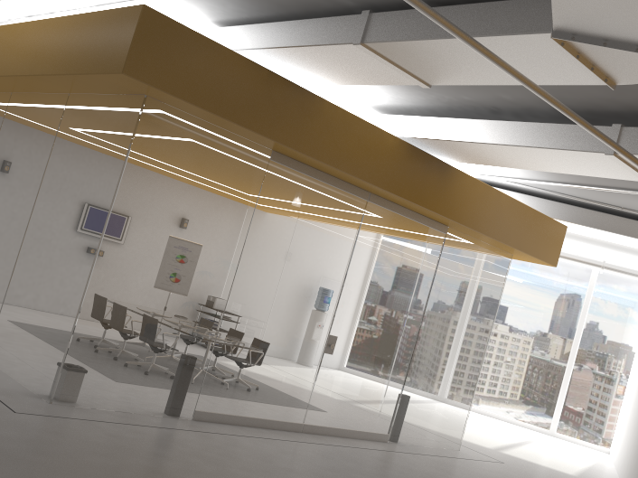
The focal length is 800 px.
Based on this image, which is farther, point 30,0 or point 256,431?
point 30,0

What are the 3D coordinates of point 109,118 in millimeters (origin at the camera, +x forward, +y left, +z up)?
(8892, 2258, 1301)

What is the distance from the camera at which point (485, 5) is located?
6.33m

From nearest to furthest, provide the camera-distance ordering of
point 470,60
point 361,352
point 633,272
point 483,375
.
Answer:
point 470,60
point 361,352
point 633,272
point 483,375

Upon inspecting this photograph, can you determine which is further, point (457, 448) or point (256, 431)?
point (457, 448)

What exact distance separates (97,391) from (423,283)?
5004 millimetres

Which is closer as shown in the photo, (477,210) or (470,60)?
(470,60)

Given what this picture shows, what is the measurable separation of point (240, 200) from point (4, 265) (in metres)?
3.02

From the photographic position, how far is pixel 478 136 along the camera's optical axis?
9.42 m

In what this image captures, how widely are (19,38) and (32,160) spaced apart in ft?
4.82

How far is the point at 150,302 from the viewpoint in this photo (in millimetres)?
8797

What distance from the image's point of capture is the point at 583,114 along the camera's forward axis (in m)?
8.66

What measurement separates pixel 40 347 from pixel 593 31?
6357mm

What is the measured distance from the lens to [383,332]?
11.2m

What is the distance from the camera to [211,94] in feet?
27.4

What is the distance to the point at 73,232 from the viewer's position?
8.81m

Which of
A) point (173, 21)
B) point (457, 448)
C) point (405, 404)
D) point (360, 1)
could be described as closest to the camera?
point (360, 1)

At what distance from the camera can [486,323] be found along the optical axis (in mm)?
12701

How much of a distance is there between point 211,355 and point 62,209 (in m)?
2.33

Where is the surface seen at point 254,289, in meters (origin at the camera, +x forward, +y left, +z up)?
(9.68, 0.77, -0.61)

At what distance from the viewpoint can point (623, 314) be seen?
1918cm

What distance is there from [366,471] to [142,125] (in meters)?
4.56

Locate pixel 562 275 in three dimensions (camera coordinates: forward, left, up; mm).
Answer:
(19788, -6125, -908)
